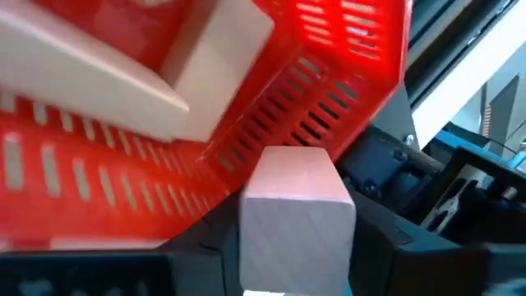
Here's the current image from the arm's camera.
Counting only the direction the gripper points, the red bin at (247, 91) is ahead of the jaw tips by 5.9 centimetres.
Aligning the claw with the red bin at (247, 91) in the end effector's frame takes 2.3 centimetres left and 3.2 centimetres up.
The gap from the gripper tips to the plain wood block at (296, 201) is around 3.7 centimetres.
